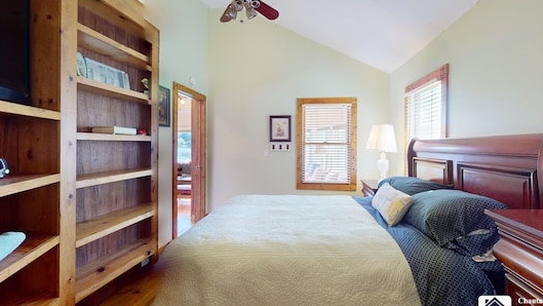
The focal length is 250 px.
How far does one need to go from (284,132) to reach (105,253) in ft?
9.74

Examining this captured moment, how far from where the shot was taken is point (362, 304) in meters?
1.27

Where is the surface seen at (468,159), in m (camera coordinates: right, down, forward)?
(1.54, 0.05, 1.88)

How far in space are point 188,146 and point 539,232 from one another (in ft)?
24.7

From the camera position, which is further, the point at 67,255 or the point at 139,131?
the point at 139,131

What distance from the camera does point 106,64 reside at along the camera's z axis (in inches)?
83.6

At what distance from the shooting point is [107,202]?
2163mm

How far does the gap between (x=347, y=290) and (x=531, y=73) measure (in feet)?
5.70

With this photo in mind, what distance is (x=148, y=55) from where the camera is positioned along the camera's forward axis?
239 cm

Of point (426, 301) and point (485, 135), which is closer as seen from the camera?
point (426, 301)

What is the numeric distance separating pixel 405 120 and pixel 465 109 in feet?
4.46

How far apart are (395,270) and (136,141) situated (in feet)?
7.46

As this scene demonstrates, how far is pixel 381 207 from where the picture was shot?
1.98 meters

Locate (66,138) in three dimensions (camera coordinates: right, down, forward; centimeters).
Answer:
(-111, -8, 140)

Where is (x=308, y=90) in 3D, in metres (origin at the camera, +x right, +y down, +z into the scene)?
(0.65, -1.08, 4.26)

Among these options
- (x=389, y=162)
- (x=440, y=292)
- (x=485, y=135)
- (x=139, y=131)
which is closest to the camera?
(x=440, y=292)

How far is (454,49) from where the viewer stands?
228 centimetres

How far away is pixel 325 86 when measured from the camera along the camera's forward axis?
4231mm

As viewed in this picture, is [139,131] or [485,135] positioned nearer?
[485,135]

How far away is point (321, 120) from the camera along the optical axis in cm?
431

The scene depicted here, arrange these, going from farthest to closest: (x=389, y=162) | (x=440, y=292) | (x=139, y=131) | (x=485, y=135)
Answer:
(x=389, y=162) > (x=139, y=131) > (x=485, y=135) > (x=440, y=292)

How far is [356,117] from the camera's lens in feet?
13.8

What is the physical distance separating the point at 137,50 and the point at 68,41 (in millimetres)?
1056
